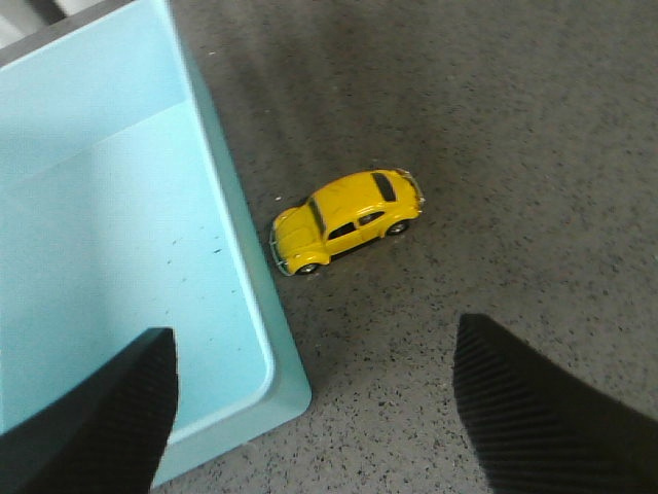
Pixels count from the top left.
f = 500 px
1. What distance is there between the beetle seen at (348, 220) and point (352, 301)? A rough figure will do.
Approximately 0.06 m.
2. Give me the depth of the beetle seen at (348, 220). A rough figure will do.
Approximately 0.33 m.
3. Distance between point (244, 155) and point (528, 465) please
A rough figure will do.
Approximately 0.37 m.
4. More than 0.3 m between the camera and point (37, 27)? Answer yes or no.
Yes.
5. Compute the depth of point (528, 465) in camera coordinates. A rough figure will do.
Approximately 0.08 m.
6. Taking depth into account, what's the distance between point (273, 224) and point (609, 170)? A rough figure will do.
Approximately 0.23 m.
